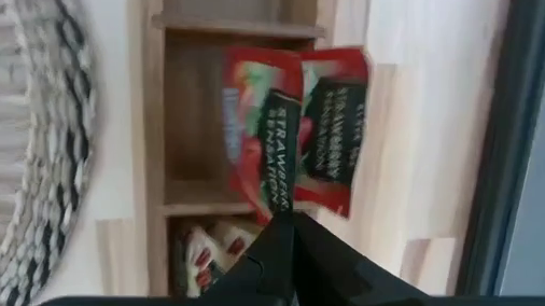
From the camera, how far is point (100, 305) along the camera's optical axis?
3.5 cm

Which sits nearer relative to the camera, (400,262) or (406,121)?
(406,121)

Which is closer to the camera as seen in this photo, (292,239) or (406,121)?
(292,239)

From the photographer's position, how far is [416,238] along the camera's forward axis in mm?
245

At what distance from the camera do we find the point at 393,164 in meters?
0.229

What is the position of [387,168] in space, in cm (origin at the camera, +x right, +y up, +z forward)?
(7.4, -1.0, 22.9)

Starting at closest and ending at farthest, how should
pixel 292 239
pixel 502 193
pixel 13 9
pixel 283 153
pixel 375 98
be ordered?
pixel 292 239 → pixel 283 153 → pixel 13 9 → pixel 375 98 → pixel 502 193

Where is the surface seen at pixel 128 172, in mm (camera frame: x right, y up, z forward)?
(-78, -11, 186)

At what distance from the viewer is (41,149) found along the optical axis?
16.9 centimetres

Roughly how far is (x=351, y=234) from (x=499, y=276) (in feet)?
0.385

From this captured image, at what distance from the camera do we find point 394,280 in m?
0.065

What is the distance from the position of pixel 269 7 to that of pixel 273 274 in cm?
15.4

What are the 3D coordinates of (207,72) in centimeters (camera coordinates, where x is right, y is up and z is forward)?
(-3.4, 4.2, 18.2)

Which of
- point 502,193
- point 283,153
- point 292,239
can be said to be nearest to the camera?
point 292,239

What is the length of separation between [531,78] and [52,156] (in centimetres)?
28.3

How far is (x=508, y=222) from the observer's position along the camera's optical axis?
24.5 cm

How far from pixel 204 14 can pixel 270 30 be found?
0.036m

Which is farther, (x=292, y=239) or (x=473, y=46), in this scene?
(x=473, y=46)

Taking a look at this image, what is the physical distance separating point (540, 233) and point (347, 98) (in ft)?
0.743

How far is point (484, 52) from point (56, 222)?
10.78 inches

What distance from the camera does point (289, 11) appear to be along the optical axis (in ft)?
0.600

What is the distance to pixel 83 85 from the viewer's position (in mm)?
170

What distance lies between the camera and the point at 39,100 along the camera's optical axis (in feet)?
0.541
